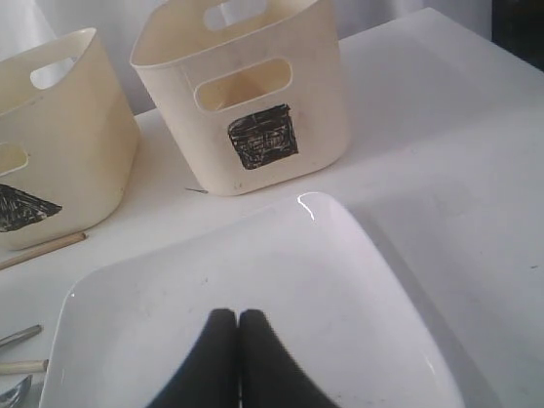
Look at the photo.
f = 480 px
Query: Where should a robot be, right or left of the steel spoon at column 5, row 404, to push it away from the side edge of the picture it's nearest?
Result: left
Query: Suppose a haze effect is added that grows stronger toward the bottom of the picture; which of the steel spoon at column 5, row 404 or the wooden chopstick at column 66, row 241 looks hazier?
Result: the steel spoon
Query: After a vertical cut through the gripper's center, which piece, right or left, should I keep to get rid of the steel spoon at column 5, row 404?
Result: right
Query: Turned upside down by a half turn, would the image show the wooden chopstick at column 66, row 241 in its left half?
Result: no
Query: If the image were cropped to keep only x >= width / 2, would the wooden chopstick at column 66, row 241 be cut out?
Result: yes
